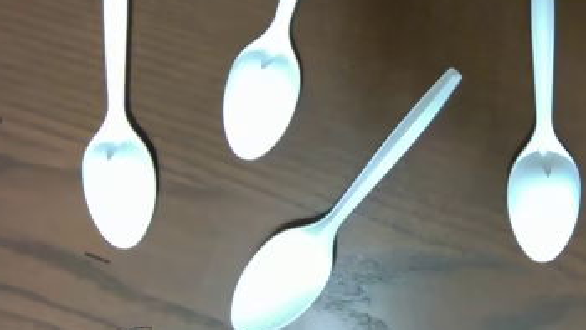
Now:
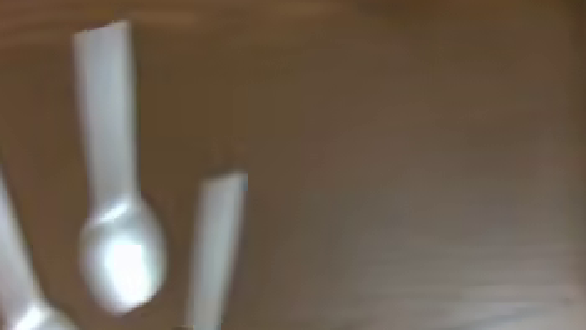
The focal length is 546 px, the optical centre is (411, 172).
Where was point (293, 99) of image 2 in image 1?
[522, 0]
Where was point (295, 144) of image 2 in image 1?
[505, 48]
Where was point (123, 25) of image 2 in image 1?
out of view
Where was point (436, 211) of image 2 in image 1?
out of view
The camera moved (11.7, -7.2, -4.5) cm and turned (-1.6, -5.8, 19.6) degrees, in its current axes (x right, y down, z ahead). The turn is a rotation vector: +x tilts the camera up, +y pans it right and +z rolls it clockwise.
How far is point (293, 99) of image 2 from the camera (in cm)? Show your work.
In image 1: (522, 0)
Lens distortion: small
Without the rotation = (522, 0) rotated by (1.6, 5.8, -19.6) degrees = (512, -58)
Parallax in x = 512 − 293 = 219 px
Pixels from centre = 512 − 411 = 101 px
Depth = (focal length × move right − pixels from centre × move ahead) / parallax = (546 × 11.7 − 101 × (-4.5)) / 219 = (6388.2 − (-454.5)) / 219 = 6842.7 / 219 = 31.2 cm
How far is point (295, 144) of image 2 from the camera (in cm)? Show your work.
In image 1: (505, 48)
Lens distortion: small
Without the rotation = (505, 48) rotated by (1.6, 5.8, -19.6) degrees = (511, -5)
Parallax in x = 511 − 295 = 216 px
Pixels from centre = 511 − 411 = 100 px
Depth = (focal length × move right − pixels from centre × move ahead) / parallax = (546 × 11.7 − 100 × (-4.5)) / 216 = (6388.2 − (-450)) / 216 = 6838.2 / 216 = 31.7 cm
